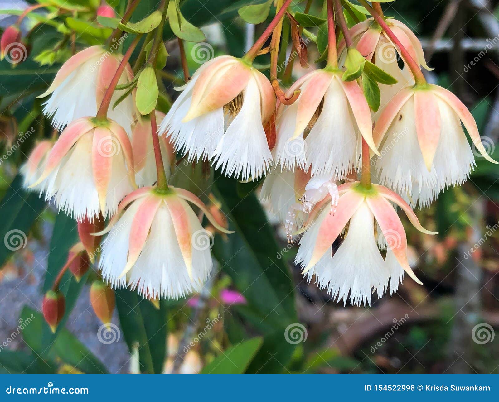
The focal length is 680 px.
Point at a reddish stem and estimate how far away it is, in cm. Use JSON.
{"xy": [116, 81], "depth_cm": 14.4}
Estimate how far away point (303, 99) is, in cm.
13.6
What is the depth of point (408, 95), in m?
0.141
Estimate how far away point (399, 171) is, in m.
0.142
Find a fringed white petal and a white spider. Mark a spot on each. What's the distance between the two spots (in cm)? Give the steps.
Fringed white petal: pixel (405, 161), depth ≈ 14.1 cm
White spider: pixel (311, 199), depth ≈ 13.8 cm
Gap in the image plane ≈ 2.1 cm
Depth gap = 14.1 − 13.8 = 0.3 cm
Straight-line distance = √(gap in the image plane² + depth gap²) = √(2.1² + 0.3²) = 2.1 cm
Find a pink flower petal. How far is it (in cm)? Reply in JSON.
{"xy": [391, 230], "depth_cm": 13.7}
